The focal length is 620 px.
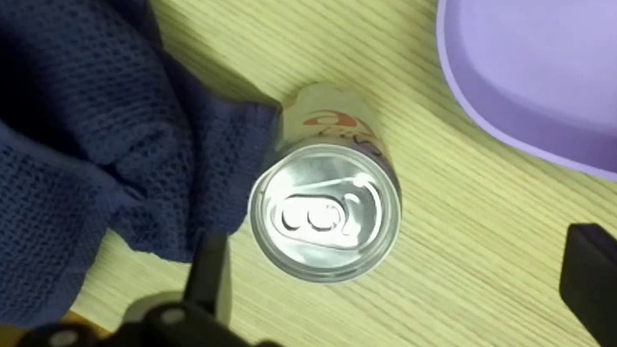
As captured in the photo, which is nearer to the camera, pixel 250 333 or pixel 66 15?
pixel 66 15

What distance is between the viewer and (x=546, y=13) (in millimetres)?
288

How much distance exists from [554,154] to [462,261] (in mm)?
79

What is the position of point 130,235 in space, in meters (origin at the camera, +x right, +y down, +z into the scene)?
(-0.091, 0.032, 0.313)

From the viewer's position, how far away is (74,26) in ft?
0.85

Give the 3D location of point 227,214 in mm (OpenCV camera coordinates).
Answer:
(-41, 21, 312)

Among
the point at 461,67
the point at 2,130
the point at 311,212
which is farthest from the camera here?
the point at 461,67

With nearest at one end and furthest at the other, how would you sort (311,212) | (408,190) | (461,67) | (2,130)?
(311,212)
(2,130)
(461,67)
(408,190)

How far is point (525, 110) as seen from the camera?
29.7cm

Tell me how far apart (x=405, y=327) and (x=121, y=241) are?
162 mm

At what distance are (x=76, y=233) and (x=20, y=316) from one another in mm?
53

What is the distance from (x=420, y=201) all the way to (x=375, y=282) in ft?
0.17

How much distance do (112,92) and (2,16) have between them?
0.05 meters

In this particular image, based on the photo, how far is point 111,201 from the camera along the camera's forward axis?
11.62 inches

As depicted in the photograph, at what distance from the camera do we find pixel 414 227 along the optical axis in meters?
0.32

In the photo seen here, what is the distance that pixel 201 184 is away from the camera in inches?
11.91

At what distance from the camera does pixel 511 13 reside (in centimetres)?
28.8

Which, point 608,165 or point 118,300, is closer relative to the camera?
point 608,165

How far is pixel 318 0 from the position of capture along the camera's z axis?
0.29 metres

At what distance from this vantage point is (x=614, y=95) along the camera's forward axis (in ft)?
0.97

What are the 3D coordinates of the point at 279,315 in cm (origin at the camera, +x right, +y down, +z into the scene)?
(-1.6, 7.9, 34.2)

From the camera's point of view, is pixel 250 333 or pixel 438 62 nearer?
pixel 438 62

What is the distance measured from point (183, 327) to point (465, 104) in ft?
0.65
